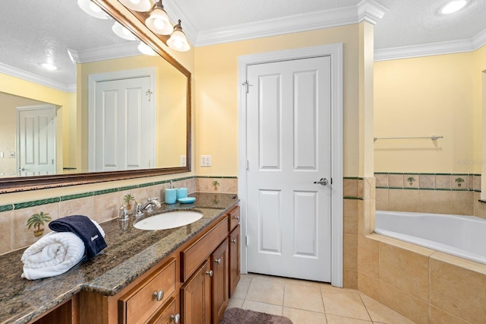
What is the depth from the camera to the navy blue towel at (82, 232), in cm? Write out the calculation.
Edges: (57, 218), (99, 254)
True size parallel to the image plane ≈ 18.8 cm
Size in the image = √((99 - 57)² + (254 - 218)²) = 55 px
Focal length ≈ 210 px
Distance from the camera = focal length · true size / size in the image = 210 · 18.8 / 55 = 71.8 cm
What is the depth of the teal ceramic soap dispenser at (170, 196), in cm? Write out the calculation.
Edges: (170, 188), (170, 204)
True size parallel to the image plane ≈ 12.5 cm
Size in the image = 204 - 188 = 16 px
Distance from the camera = focal length · true size / size in the image = 210 · 12.5 / 16 = 164.1 cm
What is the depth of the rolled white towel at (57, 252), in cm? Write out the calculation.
Edges: (21, 277), (79, 236)
True size parallel to the image plane ≈ 21.5 cm
Size in the image = √((79 - 21)² + (277 - 236)²) = 71 px
Distance from the camera = focal length · true size / size in the image = 210 · 21.5 / 71 = 63.6 cm
